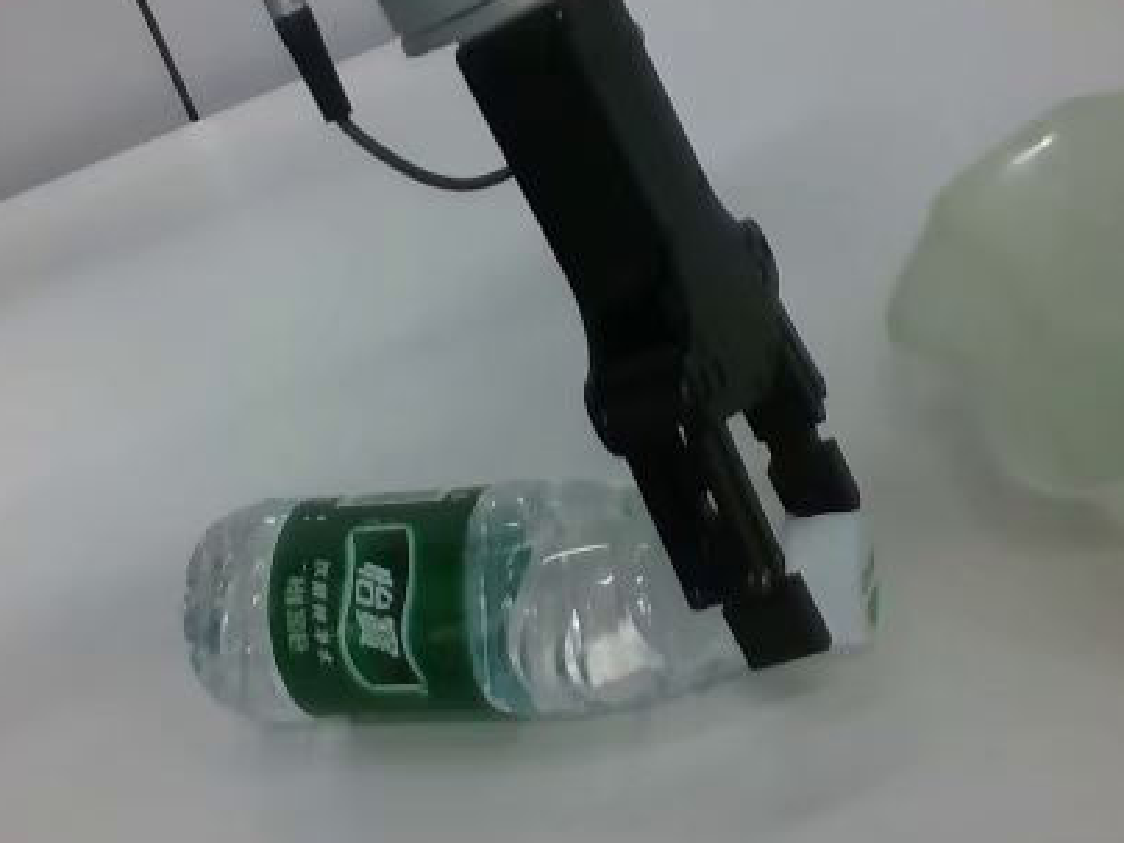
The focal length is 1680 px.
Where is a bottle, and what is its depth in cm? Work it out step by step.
Location: (516, 599)
Edges: (462, 492), (467, 714)
Apparent size = √((467 - 462)² + (714 - 492)²) = 222 px
True size ≈ 5.6 cm
Distance = focal length × true size / apparent size = 1680 × 5.6 / 222 = 42.4 cm
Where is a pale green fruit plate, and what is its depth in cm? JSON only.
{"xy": [1072, 271], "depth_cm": 50.0}
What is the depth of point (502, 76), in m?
0.329
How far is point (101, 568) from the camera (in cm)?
54.9
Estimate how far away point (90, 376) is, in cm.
65.5
